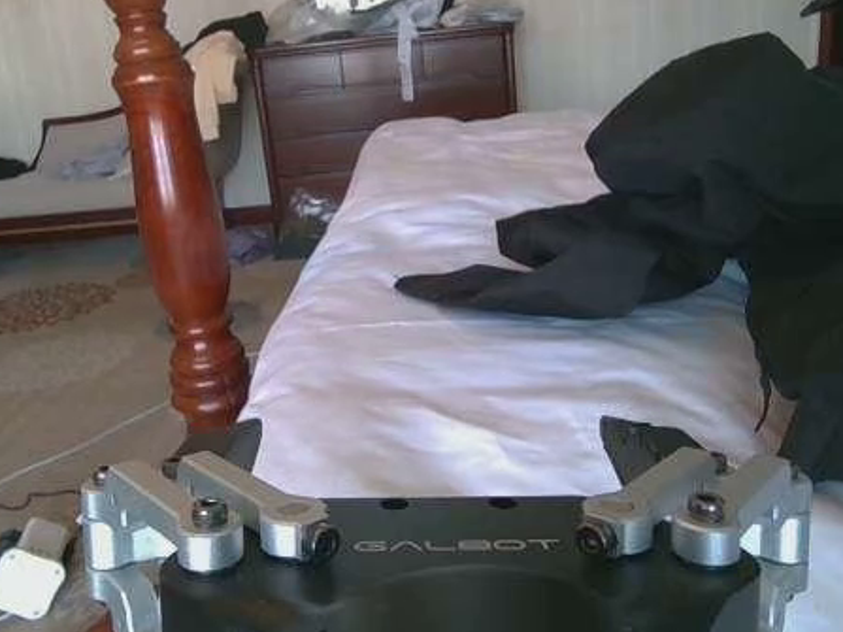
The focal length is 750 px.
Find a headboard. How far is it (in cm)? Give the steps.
Location: (174, 191)
Edges: (126, 116), (191, 103)
Apparent span = sqrt((191 - 126)^2 + (116 - 103)^2) = 66 px
Real span ≈ 7.1 cm
Distance from the camera = focal length * real span / apparent span = 750 * 7.1 / 66 = 80.7 cm
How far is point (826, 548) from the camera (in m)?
0.31
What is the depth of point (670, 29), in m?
3.71
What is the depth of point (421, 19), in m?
3.29
